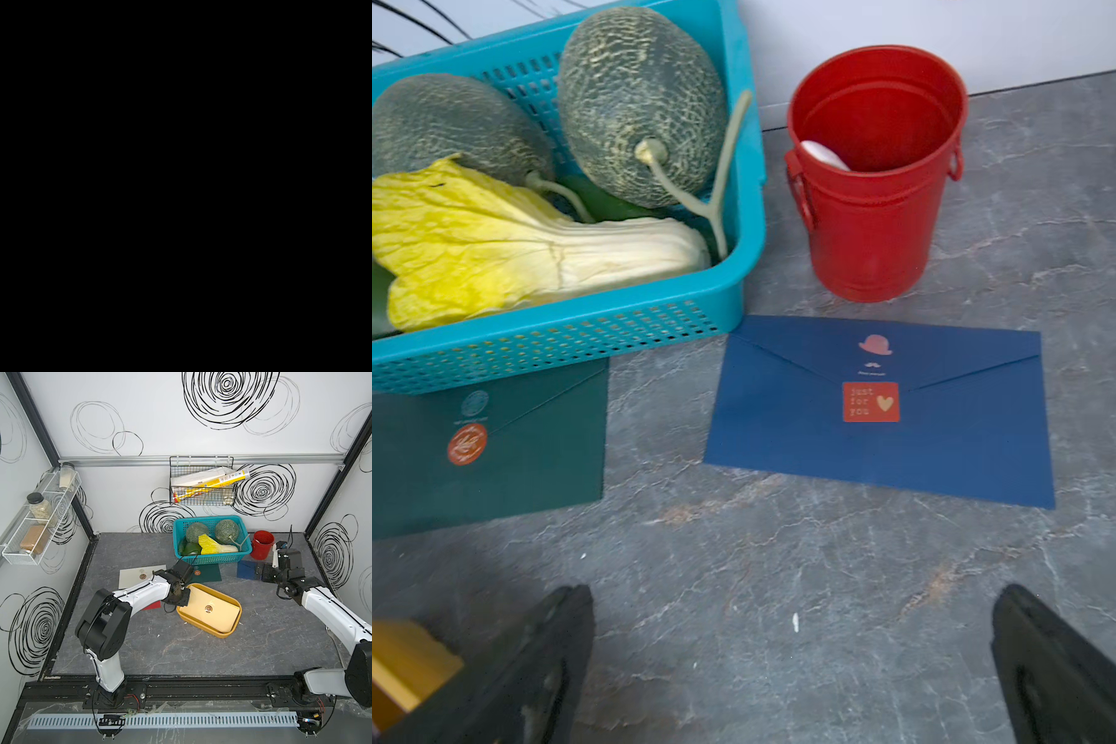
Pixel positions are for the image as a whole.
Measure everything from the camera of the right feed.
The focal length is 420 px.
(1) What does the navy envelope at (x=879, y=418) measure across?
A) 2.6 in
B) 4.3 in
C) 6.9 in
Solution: B
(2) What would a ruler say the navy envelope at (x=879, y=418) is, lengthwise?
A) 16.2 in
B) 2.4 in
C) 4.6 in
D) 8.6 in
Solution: D
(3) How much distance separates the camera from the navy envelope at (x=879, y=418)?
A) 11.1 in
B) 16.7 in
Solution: A
